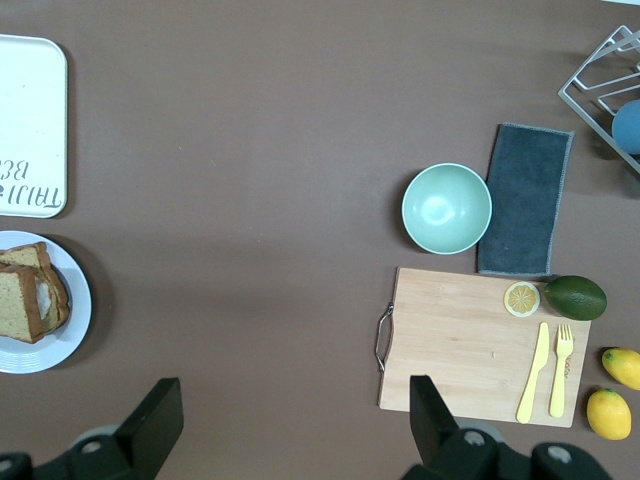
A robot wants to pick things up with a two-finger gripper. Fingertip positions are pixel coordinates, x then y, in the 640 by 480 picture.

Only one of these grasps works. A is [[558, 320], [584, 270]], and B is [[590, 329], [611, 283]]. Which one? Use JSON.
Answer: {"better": "A", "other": "slips"}

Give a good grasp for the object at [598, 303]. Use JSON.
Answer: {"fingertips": [[559, 321], [580, 269]]}

